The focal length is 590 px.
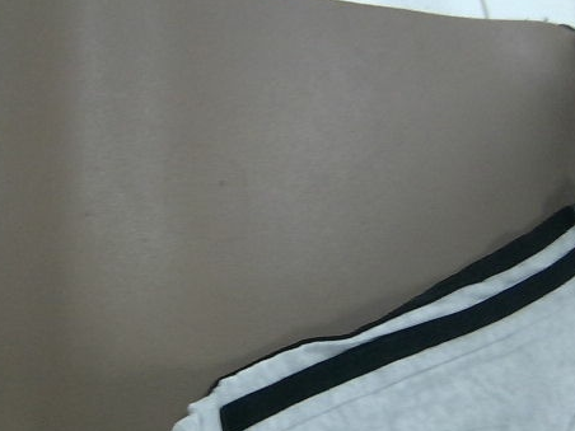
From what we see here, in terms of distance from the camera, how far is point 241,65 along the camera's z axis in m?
0.302

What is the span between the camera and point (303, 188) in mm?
285

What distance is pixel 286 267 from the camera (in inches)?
10.47

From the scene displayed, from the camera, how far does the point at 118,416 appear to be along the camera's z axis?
21.7cm

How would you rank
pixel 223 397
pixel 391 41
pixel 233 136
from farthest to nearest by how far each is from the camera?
pixel 391 41, pixel 233 136, pixel 223 397

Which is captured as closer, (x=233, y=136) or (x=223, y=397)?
(x=223, y=397)

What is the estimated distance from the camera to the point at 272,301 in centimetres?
25.7

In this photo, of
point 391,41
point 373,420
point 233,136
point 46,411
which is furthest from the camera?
point 391,41

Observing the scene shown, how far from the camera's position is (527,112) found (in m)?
0.356

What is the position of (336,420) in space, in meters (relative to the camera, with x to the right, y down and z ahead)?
(0.020, 0.085, 0.244)

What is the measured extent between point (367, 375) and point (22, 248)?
6.02 inches

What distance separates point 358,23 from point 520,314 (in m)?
0.179

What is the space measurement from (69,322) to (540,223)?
0.804 ft

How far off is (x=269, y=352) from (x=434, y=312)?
0.083 metres

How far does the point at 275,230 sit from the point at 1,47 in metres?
0.149

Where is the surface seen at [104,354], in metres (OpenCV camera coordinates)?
(-0.071, 0.054, 0.224)

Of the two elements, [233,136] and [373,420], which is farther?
[233,136]

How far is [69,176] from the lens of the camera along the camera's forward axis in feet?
0.815

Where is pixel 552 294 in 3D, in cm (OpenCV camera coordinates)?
(13.4, 4.0, 30.8)

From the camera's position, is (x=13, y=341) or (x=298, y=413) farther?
(x=298, y=413)

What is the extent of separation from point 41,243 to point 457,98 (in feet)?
0.775

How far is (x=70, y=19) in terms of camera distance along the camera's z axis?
0.915 ft

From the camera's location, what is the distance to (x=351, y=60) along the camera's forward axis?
32.8cm
